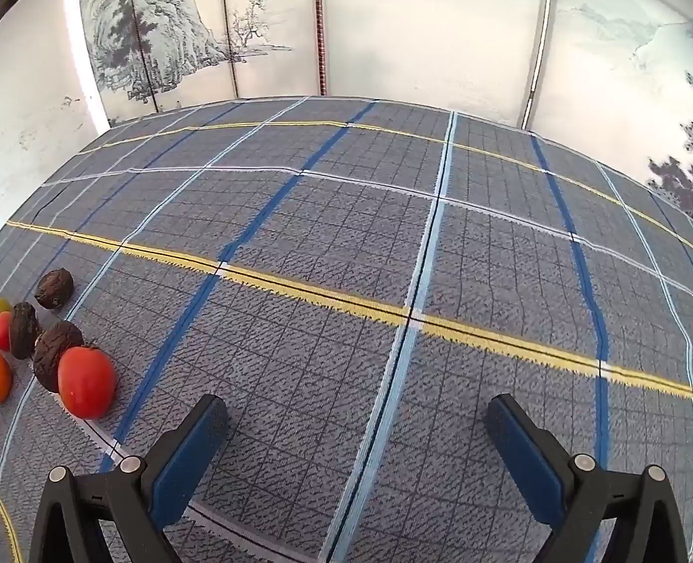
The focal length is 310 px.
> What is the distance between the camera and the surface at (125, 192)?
24.5 cm
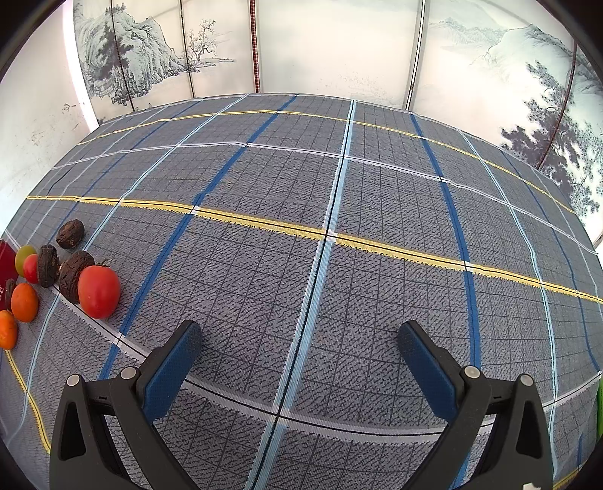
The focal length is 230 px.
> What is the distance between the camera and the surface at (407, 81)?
49.0 cm
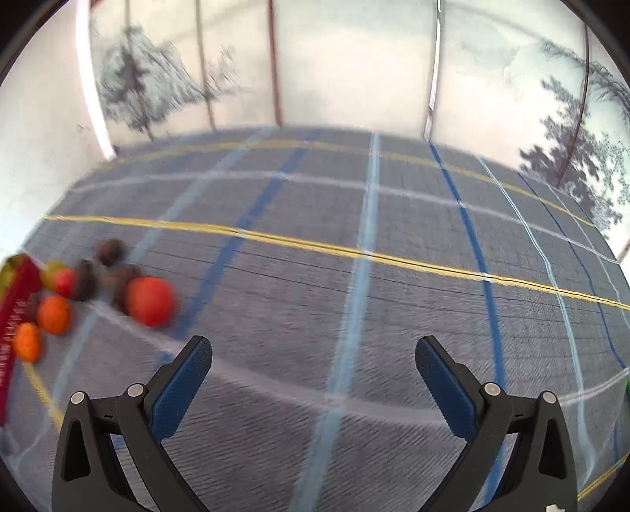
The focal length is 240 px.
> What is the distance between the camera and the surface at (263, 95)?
69.4 cm
